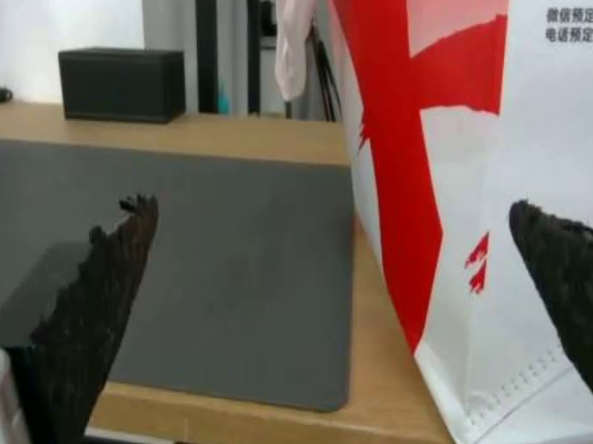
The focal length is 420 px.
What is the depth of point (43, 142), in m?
0.65
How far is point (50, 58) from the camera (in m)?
0.94
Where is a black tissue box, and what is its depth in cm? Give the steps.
Location: (111, 84)
Edge pixels: (62, 82), (184, 87)
Size in the image = √((184 - 62)² + (87 - 82)²) = 122 px
Real size ≈ 22.7 cm
Depth = focal length · real size / size in the image = 420 · 22.7 / 122 = 78.1 cm
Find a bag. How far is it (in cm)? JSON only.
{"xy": [522, 41], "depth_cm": 18.8}
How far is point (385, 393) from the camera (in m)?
0.28
